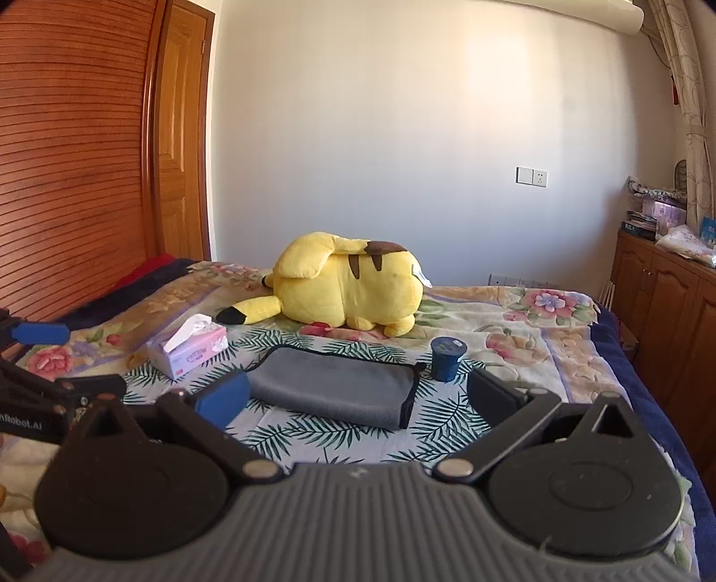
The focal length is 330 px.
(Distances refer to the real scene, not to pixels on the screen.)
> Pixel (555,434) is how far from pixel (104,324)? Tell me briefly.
Looks like 2.9 ft.
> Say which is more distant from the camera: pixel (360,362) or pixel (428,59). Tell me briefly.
Pixel (428,59), by depth.
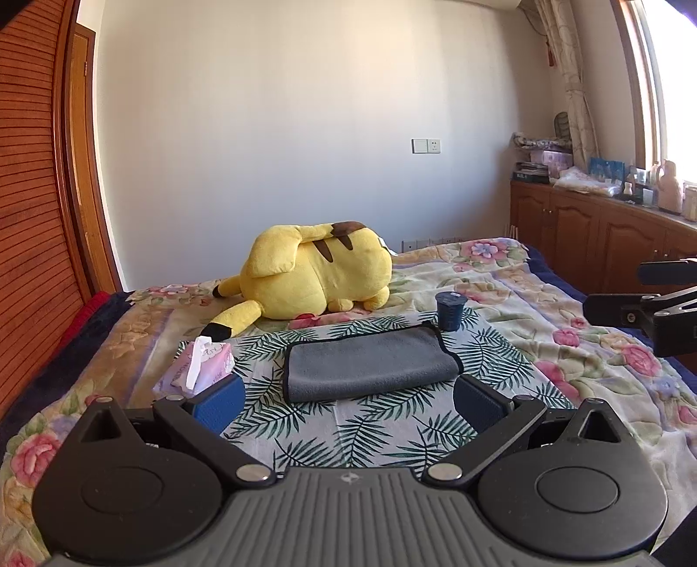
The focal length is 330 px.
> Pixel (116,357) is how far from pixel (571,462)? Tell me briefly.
Looks like 2.6 ft.
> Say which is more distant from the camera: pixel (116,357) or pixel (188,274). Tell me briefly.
Pixel (188,274), by depth.
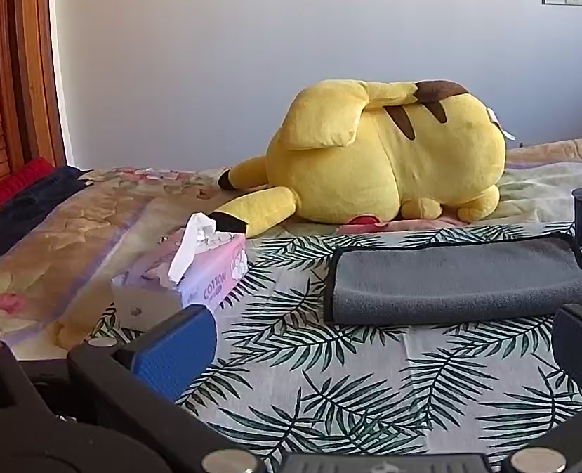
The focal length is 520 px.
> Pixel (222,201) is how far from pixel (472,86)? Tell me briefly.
Looks like 3.7 ft.
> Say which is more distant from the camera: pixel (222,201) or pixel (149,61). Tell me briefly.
Pixel (149,61), by depth.
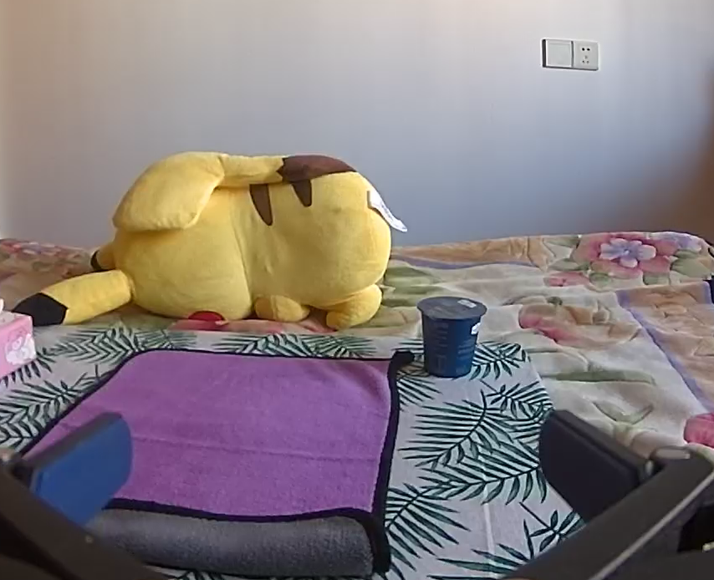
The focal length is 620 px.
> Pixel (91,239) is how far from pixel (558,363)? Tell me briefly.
Looks like 5.5 ft.
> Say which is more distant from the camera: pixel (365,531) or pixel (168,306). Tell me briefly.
Pixel (168,306), by depth.
